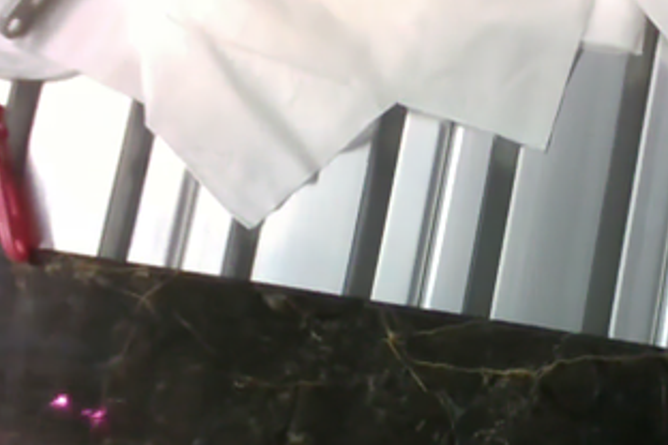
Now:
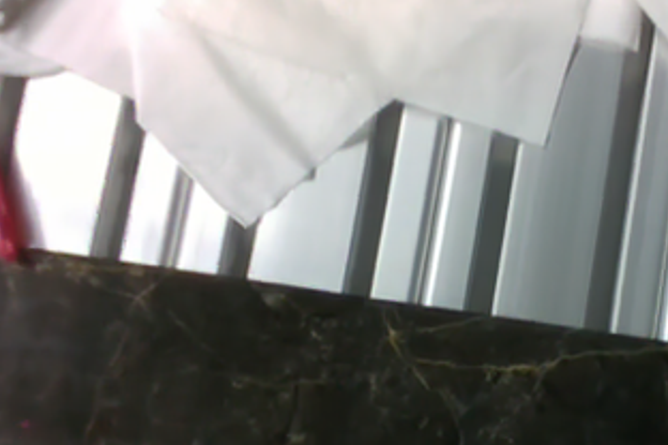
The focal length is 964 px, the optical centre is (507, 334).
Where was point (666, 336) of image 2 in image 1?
[664, 342]
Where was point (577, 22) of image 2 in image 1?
[580, 27]
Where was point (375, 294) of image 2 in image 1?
[375, 296]
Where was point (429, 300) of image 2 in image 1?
[428, 303]
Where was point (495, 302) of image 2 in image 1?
[493, 306]
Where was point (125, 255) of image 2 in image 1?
[132, 256]
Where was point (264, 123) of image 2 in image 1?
[268, 127]
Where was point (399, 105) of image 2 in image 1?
[402, 110]
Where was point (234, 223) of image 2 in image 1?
[238, 225]
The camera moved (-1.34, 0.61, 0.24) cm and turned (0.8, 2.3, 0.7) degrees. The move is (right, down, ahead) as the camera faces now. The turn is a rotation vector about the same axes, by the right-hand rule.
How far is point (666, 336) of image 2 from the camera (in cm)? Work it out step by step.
In image 1: (664, 342)
Lens distortion: small
Corrected for the turn = (664, 342) rotated by (-0.8, -2.3, -0.7) degrees = (625, 354)
Parallax in x = 625 − 666 = -41 px
Pixels from centre = 625 − 507 = 118 px
Depth = (focal length × move right − pixels from centre × move ahead) ÷ parallax = (964 × (-1.34) − 118 × 0.24) ÷ (-41) = (-1291.76 − 28.32) ÷ (-41) = -1320.08 ÷ (-41) = 32.2 cm
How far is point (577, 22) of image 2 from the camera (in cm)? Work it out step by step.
In image 1: (580, 27)
Lens distortion: small
Corrected for the turn = (580, 27) rotated by (-0.8, -2.3, -0.7) degrees = (537, 42)
Parallax in x = 537 − 577 = -40 px
Pixels from centre = 537 − 507 = 30 px
Depth = (focal length × move right − pixels from centre × move ahead) ÷ parallax = (964 × (-1.34) − 30 × 0.24) ÷ (-40) = (-1291.76 − 7.2) ÷ (-40) = -1298.96 ÷ (-40) = 32.5 cm
